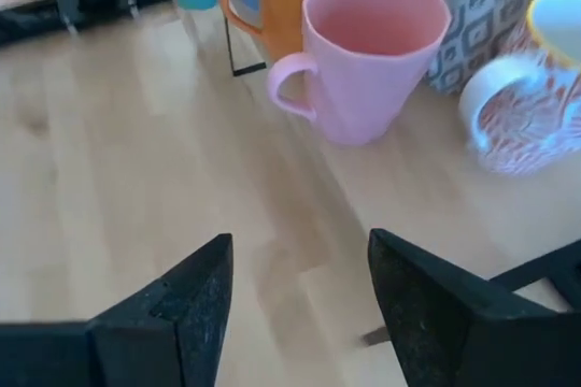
In the photo, the pink mug at (368, 65) is found to the right of the gripper.
In the gripper's camera frame, the direction toward the pink mug at (368, 65) is up.
To center on the patterned white mug at (535, 108), the arm must translate right.
